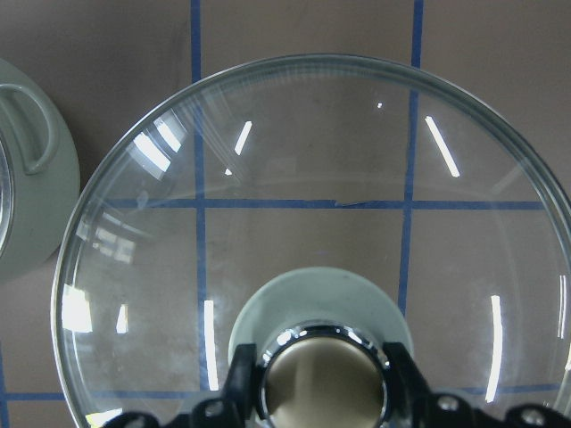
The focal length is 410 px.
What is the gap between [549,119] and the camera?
46.0cm

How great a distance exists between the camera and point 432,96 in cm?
18.5

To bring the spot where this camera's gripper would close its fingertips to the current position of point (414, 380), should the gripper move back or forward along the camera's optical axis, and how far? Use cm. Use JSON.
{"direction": "back", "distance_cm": 3.4}

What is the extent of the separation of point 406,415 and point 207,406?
2.39 inches

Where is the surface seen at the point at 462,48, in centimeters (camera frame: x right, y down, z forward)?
(18.5, -17.6, 44.4)

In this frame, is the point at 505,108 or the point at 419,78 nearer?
the point at 419,78

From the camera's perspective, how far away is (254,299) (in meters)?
0.158

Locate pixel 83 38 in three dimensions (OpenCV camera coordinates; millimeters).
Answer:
(-217, -180, 429)

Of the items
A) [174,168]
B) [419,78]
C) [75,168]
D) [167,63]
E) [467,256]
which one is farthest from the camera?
[467,256]

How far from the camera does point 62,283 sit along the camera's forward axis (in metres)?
0.192

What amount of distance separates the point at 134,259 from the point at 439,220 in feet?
1.185

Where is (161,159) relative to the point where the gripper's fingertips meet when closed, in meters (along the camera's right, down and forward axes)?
(-0.076, -0.087, 0.050)

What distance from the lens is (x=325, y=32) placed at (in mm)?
436

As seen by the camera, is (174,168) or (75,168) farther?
(75,168)

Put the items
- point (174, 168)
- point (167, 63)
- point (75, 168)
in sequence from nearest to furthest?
point (174, 168), point (75, 168), point (167, 63)

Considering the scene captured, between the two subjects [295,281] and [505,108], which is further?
[505,108]

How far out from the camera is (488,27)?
441 mm

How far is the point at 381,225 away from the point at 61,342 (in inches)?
13.97

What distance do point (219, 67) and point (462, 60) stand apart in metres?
0.263

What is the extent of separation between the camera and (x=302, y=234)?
1.535 ft

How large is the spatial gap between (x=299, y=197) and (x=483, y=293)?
0.791 ft

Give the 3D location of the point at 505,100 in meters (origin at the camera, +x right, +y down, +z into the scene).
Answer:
(0.237, -0.123, 0.455)

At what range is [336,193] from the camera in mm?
463

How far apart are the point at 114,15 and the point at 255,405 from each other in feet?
1.411

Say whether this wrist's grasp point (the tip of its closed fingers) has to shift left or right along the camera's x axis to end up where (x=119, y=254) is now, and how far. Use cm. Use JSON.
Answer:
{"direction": "left", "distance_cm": 9.9}

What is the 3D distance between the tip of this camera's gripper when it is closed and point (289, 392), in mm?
32

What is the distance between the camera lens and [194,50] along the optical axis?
1.425 ft
